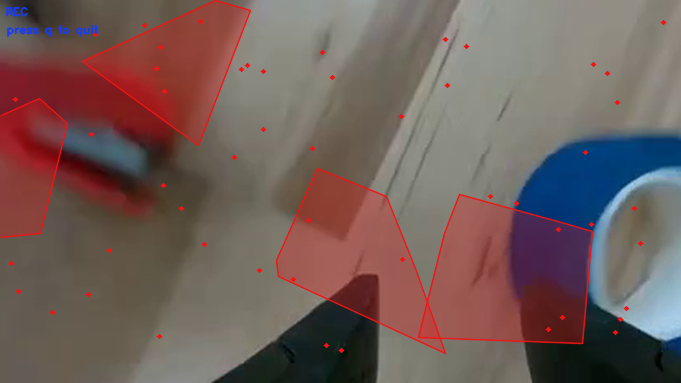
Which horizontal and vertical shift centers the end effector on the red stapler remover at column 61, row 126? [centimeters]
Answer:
7.6 centimeters to the left and 3.7 centimeters up
